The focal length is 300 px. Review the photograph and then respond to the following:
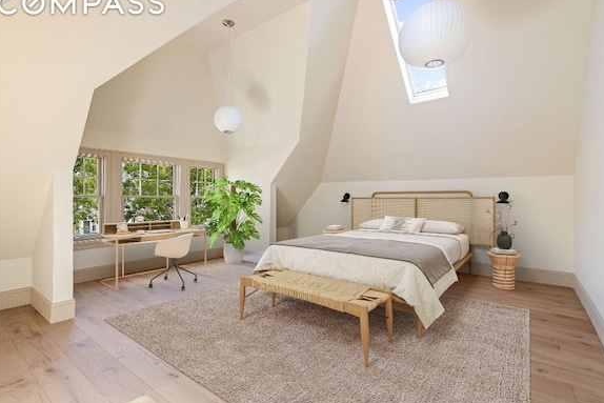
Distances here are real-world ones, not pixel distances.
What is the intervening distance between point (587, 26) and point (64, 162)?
17.7 ft

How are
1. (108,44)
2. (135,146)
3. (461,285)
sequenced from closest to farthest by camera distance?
(108,44) < (461,285) < (135,146)

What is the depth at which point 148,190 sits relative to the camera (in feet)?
16.9

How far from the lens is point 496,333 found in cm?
257

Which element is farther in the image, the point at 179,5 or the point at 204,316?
the point at 204,316

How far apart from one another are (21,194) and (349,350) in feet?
11.1

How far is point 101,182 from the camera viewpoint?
461cm

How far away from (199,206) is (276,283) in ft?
12.0

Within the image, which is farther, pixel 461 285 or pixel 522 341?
pixel 461 285

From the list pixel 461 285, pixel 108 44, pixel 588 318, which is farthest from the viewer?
pixel 461 285

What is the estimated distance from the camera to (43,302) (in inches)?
124

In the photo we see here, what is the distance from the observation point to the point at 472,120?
403 centimetres

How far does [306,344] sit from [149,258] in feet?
12.0

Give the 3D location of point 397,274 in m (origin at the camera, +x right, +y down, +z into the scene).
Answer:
(0.84, 0.64, 2.59)

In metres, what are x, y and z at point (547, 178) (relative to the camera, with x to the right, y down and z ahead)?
(3.47, -0.33, 4.04)

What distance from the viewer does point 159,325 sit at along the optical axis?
9.41 ft

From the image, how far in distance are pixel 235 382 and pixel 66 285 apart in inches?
87.4

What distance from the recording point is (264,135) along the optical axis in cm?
527

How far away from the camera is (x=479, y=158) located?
14.3 ft

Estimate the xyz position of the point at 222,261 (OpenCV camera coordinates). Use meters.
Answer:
(-1.48, 1.12, 5.63)

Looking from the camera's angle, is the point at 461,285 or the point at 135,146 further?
the point at 135,146

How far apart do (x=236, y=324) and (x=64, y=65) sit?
2.54 m

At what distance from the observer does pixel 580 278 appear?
3403mm
